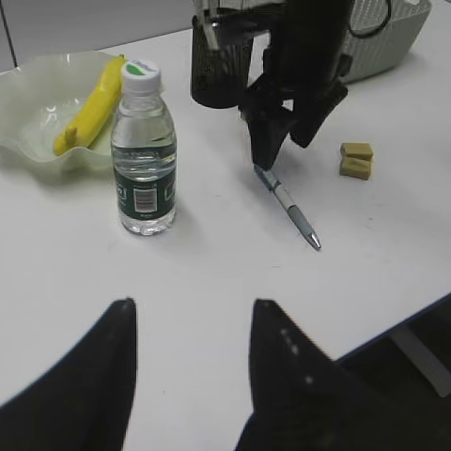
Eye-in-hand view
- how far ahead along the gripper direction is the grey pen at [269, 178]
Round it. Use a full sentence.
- The forward offset of the grey pen at [269, 178] from the gripper's fingertips along the gripper's axis is 39cm.
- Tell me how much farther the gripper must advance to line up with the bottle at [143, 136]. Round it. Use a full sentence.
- In the gripper's forward direction, the gap from the tips to the bottle at [143, 136] measures 27cm.
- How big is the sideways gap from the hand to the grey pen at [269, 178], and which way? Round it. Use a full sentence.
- Lining my fingers up with the grey pen at [269, 178] takes a sideways move of 9cm right.
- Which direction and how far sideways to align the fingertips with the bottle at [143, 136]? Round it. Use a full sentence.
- Measured sideways from the fingers, the position of the bottle at [143, 136] is 4cm left.
